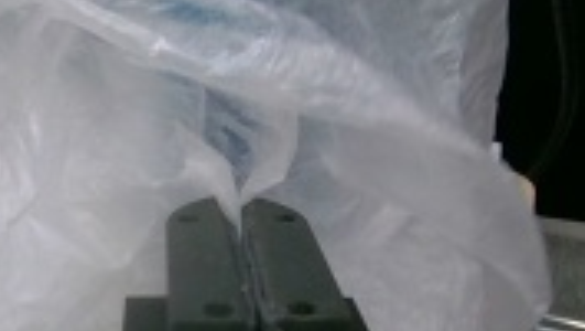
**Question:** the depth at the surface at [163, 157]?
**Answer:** approximately 12.9 cm

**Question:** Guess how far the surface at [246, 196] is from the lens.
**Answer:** approximately 13.3 cm

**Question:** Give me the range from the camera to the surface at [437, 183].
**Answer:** approximately 14.9 cm

